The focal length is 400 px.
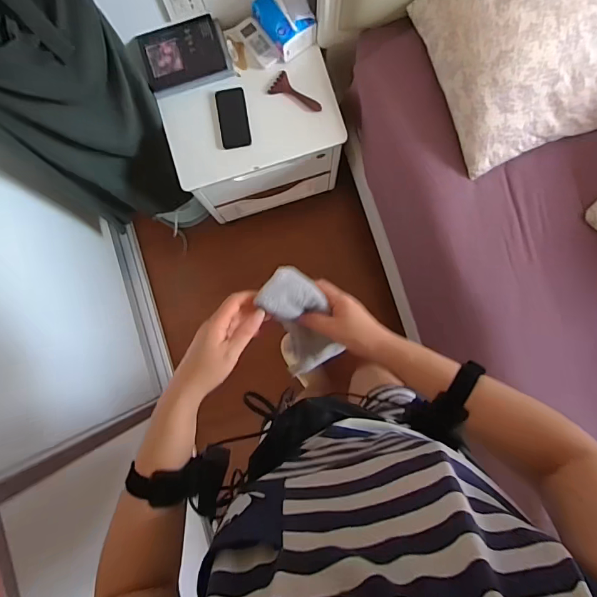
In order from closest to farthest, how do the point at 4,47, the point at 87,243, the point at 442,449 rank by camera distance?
the point at 442,449, the point at 4,47, the point at 87,243

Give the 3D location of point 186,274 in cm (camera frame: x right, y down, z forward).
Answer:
(-44.5, -9.6, 158.6)

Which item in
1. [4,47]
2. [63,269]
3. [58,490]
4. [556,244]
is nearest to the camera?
[4,47]

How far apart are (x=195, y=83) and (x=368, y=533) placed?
1058 mm

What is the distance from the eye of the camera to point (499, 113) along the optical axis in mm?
847

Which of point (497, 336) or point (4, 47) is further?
point (497, 336)

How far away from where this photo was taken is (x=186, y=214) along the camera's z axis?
1.482m

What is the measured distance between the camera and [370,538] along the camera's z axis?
1.018ft

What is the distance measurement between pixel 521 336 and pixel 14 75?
1.136 m

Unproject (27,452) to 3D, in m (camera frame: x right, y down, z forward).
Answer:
(-0.508, 0.288, 0.747)

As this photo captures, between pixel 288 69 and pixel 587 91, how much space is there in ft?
2.232

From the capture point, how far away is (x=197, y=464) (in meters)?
0.439

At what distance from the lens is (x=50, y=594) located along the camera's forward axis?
25.97 inches

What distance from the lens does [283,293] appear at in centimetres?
46.7

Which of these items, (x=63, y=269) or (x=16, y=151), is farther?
(x=63, y=269)

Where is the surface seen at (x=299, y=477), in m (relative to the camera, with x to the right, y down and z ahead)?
(0.001, 0.181, 0.402)

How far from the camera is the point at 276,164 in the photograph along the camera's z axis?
1.026 metres

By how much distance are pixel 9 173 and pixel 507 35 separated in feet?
3.840

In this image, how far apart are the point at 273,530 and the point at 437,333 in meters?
0.862

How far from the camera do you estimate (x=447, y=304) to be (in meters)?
1.032

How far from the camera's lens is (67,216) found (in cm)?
118.7

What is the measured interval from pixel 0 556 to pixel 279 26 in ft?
3.843

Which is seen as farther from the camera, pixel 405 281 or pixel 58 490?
pixel 405 281
